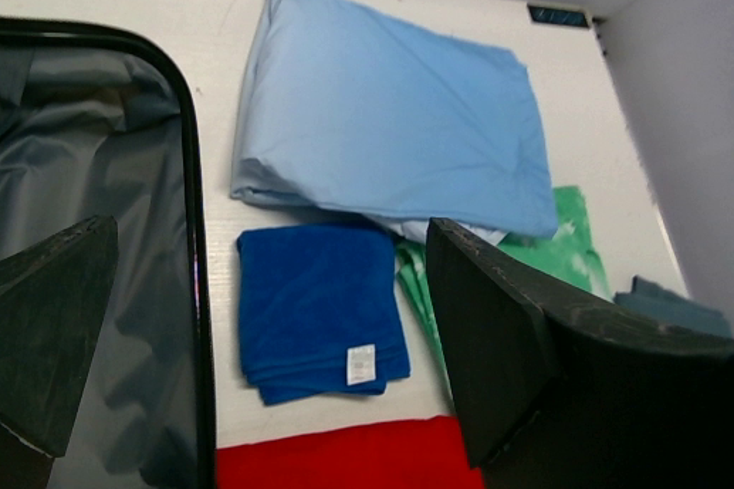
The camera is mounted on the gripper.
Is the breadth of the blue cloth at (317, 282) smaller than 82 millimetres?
No.

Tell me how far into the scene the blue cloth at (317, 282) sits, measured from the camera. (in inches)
20.2 inches.

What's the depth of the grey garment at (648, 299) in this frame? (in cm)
64.4 centimetres.

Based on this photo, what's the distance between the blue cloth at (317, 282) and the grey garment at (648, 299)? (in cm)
41.8 centimetres.

